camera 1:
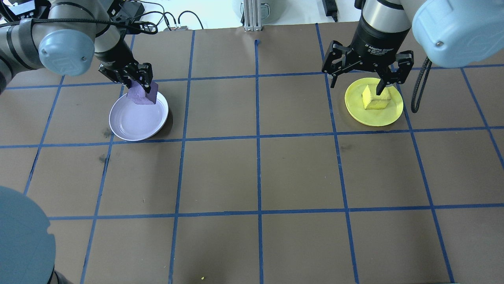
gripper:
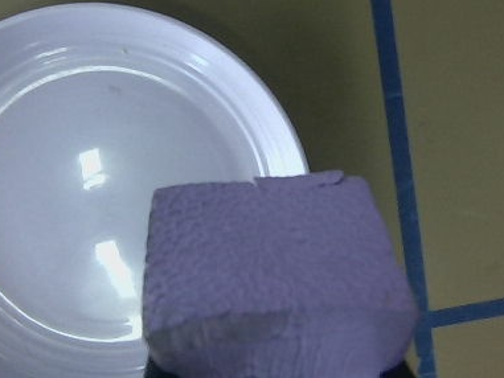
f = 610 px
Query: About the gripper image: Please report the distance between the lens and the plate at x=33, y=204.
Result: Its depth is about 11.6 inches.
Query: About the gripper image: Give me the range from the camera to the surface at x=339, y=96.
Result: About 11.8 inches from the camera.
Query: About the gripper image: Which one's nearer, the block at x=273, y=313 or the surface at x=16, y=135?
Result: The block at x=273, y=313 sits closer.
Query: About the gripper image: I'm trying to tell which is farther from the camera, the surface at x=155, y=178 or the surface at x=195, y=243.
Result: The surface at x=155, y=178 is the more distant one.
